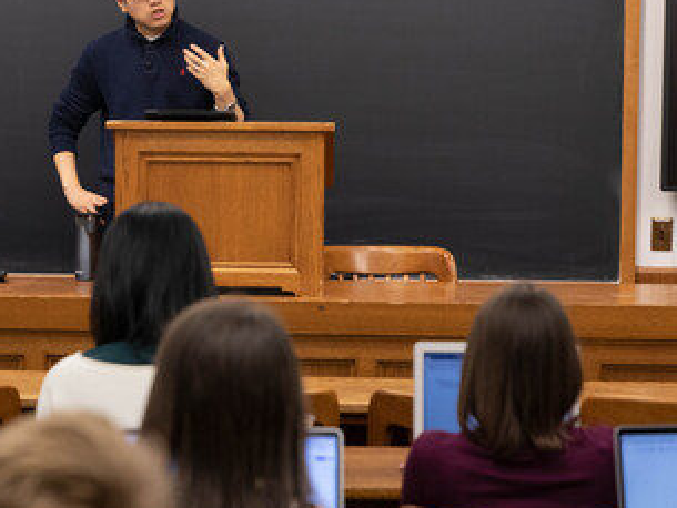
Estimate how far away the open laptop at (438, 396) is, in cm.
318.9
